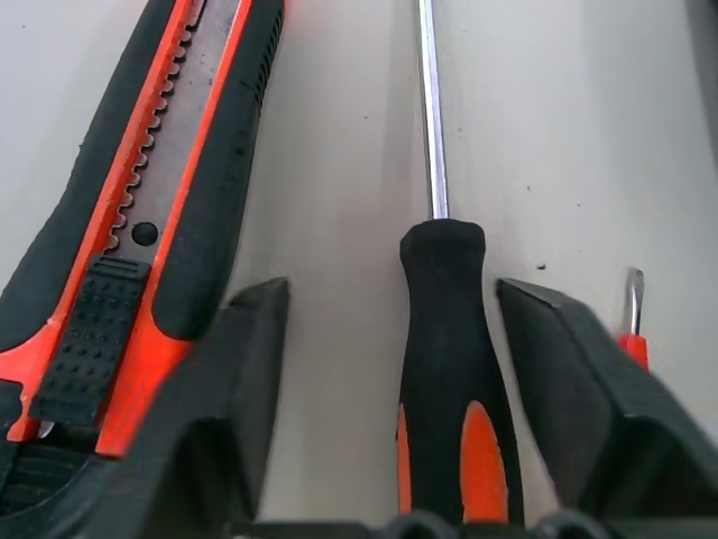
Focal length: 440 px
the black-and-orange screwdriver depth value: 0.089 metres
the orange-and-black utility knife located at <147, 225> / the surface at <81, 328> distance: 0.026 metres
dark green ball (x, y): can't see any dark green ball
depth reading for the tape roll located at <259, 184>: no tape roll visible
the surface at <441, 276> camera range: 0.096 metres
